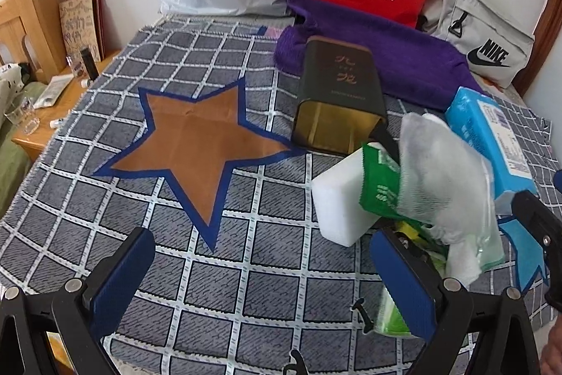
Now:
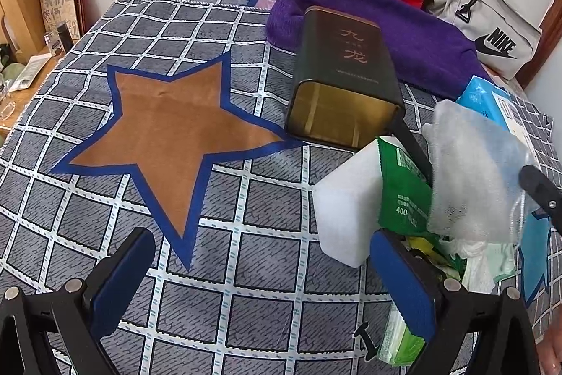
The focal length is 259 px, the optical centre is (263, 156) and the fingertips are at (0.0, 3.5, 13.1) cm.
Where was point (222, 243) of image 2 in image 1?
[241, 229]
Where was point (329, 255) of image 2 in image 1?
[327, 238]
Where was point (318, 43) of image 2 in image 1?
[317, 69]
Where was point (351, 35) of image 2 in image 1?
[344, 61]
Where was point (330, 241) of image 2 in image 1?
[327, 227]
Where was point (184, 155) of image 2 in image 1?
[209, 161]
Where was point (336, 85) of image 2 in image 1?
[331, 103]
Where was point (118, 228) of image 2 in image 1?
[154, 219]
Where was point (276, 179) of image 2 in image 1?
[284, 180]
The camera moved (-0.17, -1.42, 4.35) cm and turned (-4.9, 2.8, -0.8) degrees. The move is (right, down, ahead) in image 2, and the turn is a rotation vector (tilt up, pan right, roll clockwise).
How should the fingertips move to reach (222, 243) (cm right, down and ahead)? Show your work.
Same point in image 1: (241, 229)
Lens distortion: small
Without the rotation = (241, 229) rotated by (4.9, -2.8, 0.8) degrees = (228, 206)
Disparity in y = 206 - 243 = -37 px
Pixels from centre = 206 - 156 = 50 px
Depth = (focal length · move down - pixels from centre · move ahead) / disparity = (259 · (-1.42) - 50 · 4.35) / (-37) = (-367.78 - 217.5) / (-37) = -585.28 / (-37) = 15.8 cm
Right of the camera ≈ -2.6 cm
Down from the camera ≈ 5.6 cm
Offset = (right, down, depth) - fingertips = (-2.6, 5.6, 15.8) - (0.0, 3.5, 13.1) = (-2.6, 2.1, 2.7) cm
Would closing now pinch that exact spot? no
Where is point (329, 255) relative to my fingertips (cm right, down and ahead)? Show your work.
Same point in image 1: (327, 238)
Lens distortion: small
Without the rotation = (327, 238) rotated by (4.9, -2.8, 0.8) degrees = (311, 214)
Disparity in y = 214 - 255 = -41 px
Pixels from centre = 214 - 156 = 58 px
Depth = (focal length · move down - pixels from centre · move ahead) / disparity = (259 · (-1.42) - 58 · 4.35) / (-41) = (-367.78 - 252.3) / (-41) = -620.08 / (-41) = 15.1 cm
Right of the camera ≈ 4.1 cm
Down from the camera ≈ 6.2 cm
Offset = (right, down, depth) - fingertips = (4.1, 6.2, 15.1) - (0.0, 3.5, 13.1) = (4.1, 2.7, 2.0) cm
Would closing now pinch that exact spot? no
